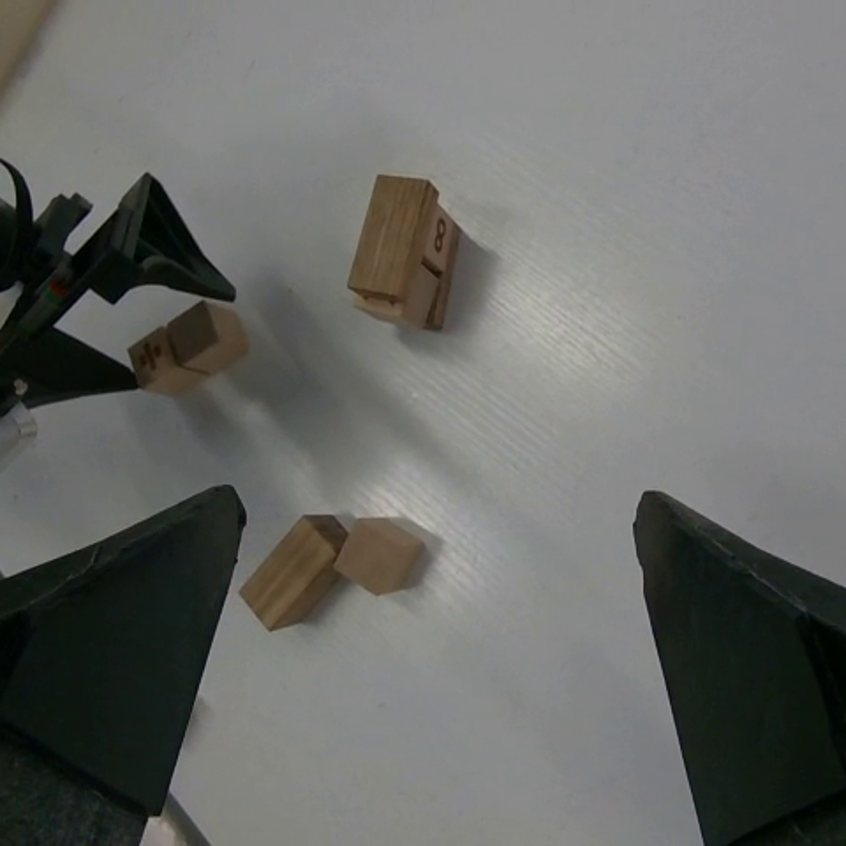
(1) Would a person facing the camera see the plain tan cube at (157,371) to the left of the plain wood block at (295,573)?
A. no B. yes
Solution: A. no
(2) A hand sweeping in sideways from the right side of the frame would come level with which one first, the plain wood block at (295,573) or the plain tan cube at (157,371)?
A. the plain tan cube B. the plain wood block
Solution: B. the plain wood block
(3) Suppose the wrist-camera picture is spun 180 degrees. Of the plain wood block at (295,573) or the plain tan cube at (157,371), which ends up closer to the image's top?
A. the plain wood block B. the plain tan cube
Solution: A. the plain wood block
(4) Which is nearer to bumping into the top border of the picture: the plain tan cube at (157,371) or the plain wood block at (295,573)?
A. the plain wood block B. the plain tan cube
Solution: B. the plain tan cube
